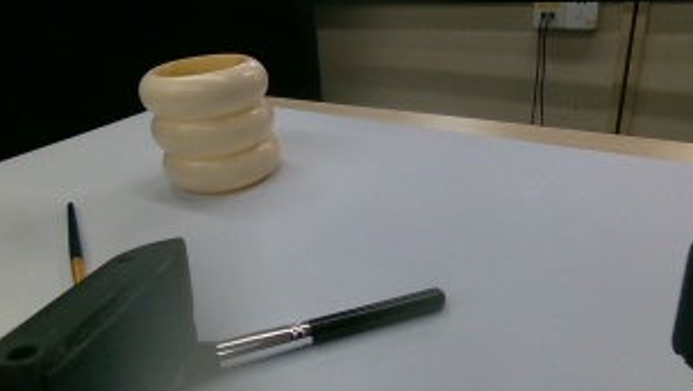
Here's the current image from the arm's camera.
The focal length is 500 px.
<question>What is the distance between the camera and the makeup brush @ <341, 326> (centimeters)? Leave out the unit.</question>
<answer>24.7</answer>
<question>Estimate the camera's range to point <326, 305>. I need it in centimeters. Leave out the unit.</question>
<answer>27.3</answer>
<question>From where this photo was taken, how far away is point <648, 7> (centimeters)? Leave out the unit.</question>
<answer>125.6</answer>
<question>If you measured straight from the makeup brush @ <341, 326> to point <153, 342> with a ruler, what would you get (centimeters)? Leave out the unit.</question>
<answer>17.8</answer>
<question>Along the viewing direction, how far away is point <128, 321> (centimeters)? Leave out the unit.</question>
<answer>7.0</answer>
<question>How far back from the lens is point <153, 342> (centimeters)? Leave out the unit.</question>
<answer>7.6</answer>
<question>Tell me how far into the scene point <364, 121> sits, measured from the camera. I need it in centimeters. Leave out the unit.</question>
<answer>56.0</answer>
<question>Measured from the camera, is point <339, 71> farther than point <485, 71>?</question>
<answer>Yes</answer>
